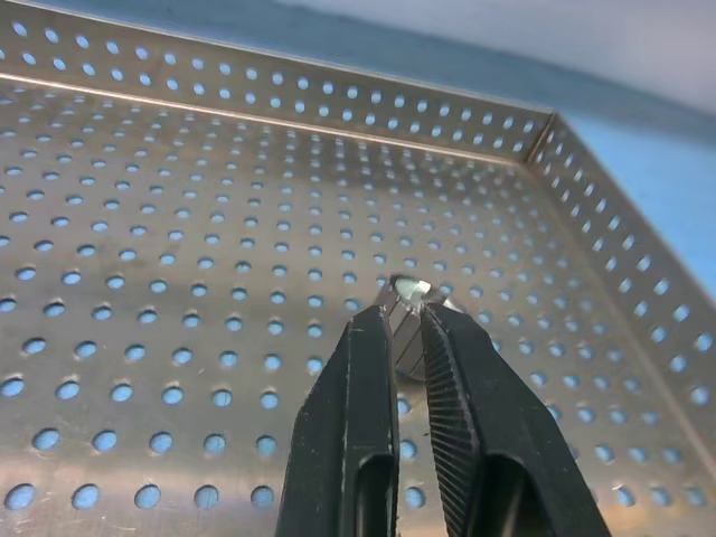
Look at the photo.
The spot at <563, 288> appears at a camera distance of 23.5 cm.
The spot at <672, 426> is at a depth of 18.7 cm.
Of the spot at <682, 338> and the spot at <163, 436>, the one in front from the camera's view is the spot at <163, 436>.
